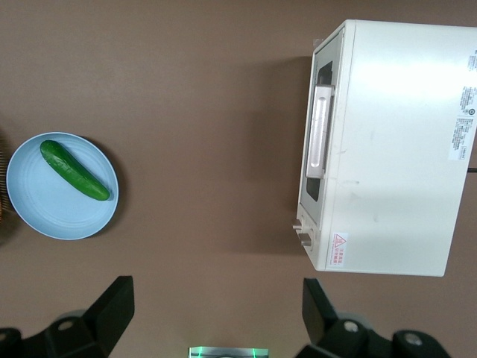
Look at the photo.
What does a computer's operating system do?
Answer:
It manages the computer's hardware and lets other programs run on it.
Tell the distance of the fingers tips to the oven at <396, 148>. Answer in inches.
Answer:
13.7 inches
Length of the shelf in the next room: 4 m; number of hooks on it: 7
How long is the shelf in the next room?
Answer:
It's 4 m long.
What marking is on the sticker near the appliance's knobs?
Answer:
A red warning triangle with text.
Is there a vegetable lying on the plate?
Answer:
Yes, there is.
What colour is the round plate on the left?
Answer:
The plate is light blue.
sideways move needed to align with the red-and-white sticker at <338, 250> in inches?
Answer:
6.1 inches right
